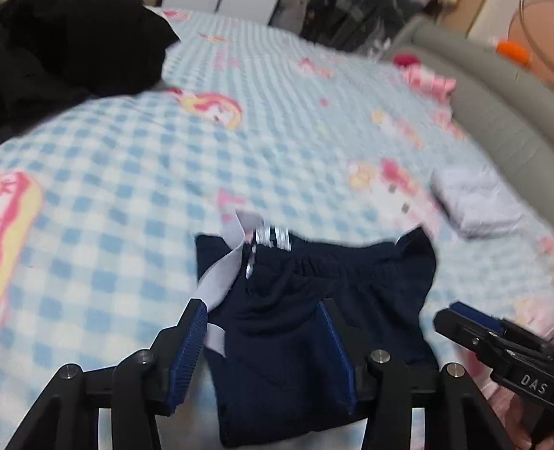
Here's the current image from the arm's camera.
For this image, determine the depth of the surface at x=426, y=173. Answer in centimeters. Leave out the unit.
52.0
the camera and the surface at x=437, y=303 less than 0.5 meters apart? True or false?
true
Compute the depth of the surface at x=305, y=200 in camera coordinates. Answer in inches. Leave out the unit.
10.6
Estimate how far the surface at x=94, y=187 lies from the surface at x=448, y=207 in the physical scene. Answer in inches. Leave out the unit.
20.4
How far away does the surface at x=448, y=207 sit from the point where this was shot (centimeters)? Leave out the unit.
41.7
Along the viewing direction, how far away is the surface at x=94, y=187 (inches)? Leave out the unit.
6.7
